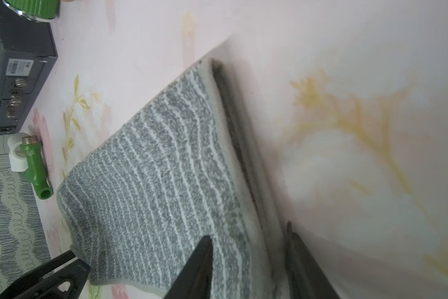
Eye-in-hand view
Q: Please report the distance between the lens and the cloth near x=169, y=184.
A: About 13.2 cm.
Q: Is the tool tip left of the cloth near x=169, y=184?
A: no
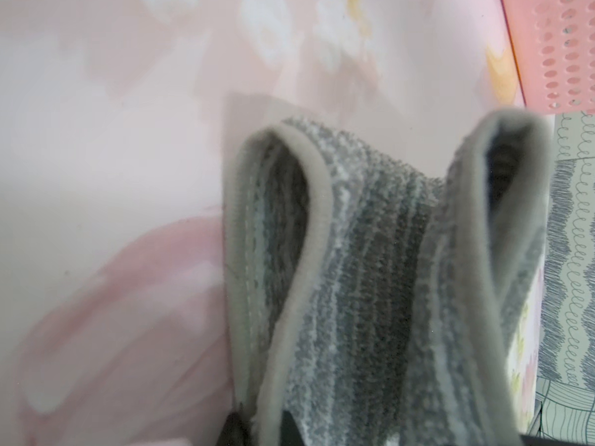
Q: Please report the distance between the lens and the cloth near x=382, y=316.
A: About 11.4 cm.
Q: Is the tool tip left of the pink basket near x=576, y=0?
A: yes
